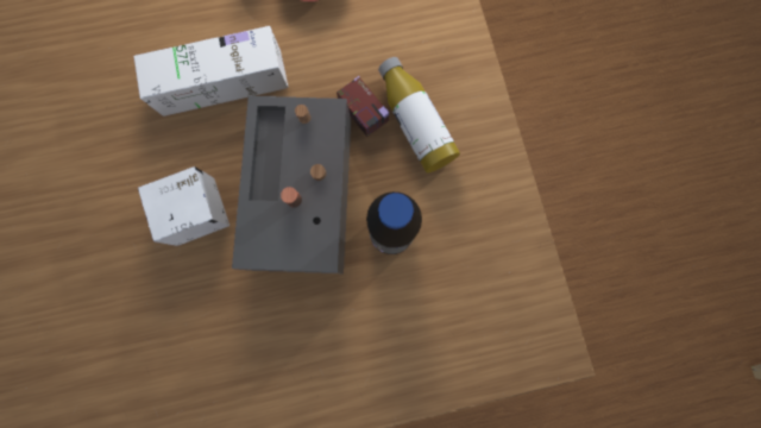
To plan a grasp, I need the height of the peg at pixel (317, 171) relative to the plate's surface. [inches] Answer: 0.4 in
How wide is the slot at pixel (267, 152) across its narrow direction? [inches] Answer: 1.3 in
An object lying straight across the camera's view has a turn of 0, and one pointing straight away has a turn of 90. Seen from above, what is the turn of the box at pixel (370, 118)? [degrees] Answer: 53°
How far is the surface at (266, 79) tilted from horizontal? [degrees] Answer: 90°
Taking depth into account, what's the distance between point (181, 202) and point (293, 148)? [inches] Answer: 5.7 in
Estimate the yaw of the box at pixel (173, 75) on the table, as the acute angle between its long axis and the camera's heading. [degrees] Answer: 77°
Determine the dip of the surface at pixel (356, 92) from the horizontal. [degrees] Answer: 0°
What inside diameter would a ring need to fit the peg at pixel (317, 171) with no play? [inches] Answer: 0.6 in
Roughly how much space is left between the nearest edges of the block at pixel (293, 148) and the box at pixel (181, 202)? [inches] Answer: 1.3 in
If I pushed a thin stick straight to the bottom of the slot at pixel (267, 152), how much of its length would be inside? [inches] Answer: 0.4 in
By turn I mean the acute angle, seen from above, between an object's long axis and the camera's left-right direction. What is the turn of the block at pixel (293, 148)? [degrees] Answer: 88°
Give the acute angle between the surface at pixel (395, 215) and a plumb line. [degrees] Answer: 90°
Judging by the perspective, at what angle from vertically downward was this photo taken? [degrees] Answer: 10°
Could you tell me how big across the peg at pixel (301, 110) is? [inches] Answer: 0.6 in
